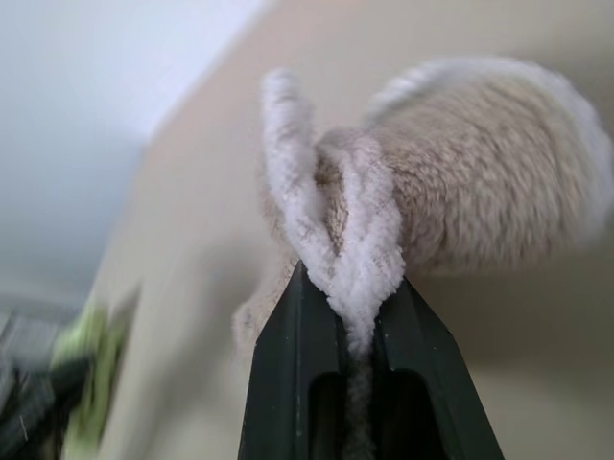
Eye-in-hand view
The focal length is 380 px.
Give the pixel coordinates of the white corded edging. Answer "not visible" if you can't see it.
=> (349, 258)
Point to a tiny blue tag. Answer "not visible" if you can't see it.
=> not visible
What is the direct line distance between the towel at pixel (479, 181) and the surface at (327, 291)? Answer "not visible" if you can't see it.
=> That's roughly 4.0cm.
